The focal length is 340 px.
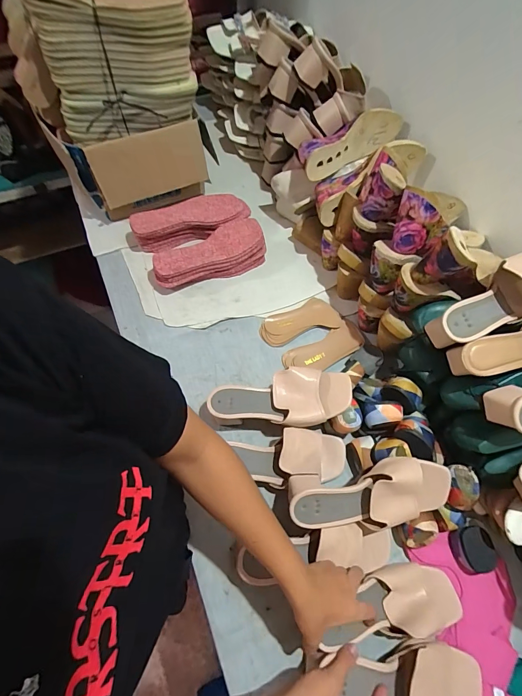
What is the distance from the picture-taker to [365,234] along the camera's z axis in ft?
1.99

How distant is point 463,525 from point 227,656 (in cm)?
39.5

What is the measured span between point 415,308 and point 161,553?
2.018 feet

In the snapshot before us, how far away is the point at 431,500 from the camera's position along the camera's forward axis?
19.44 inches

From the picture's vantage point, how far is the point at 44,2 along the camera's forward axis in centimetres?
45.4

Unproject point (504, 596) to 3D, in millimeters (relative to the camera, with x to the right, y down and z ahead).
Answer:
(366, 374, 509)

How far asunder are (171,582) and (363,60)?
4.487 ft

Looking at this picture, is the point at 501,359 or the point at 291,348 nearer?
the point at 501,359

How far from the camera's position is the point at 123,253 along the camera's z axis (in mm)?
734

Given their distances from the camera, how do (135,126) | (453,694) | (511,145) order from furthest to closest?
(135,126), (511,145), (453,694)

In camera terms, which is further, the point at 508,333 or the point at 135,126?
the point at 135,126

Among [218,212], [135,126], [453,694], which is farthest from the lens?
[218,212]

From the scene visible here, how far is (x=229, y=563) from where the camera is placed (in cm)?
50.8

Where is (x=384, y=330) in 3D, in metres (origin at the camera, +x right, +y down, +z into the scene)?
(0.220, -0.031, 0.603)

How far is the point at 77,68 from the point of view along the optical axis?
535 millimetres

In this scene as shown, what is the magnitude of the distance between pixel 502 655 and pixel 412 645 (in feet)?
0.50

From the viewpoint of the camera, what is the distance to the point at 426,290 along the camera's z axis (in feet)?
1.75

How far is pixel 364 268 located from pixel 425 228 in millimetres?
140

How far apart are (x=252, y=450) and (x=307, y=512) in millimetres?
124

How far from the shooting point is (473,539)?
1.687 ft

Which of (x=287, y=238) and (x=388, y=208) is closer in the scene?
(x=388, y=208)

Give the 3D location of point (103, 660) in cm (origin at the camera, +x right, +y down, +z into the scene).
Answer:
(-9.5, 18.8, 20.4)

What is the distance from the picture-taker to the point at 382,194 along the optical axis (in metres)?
0.55
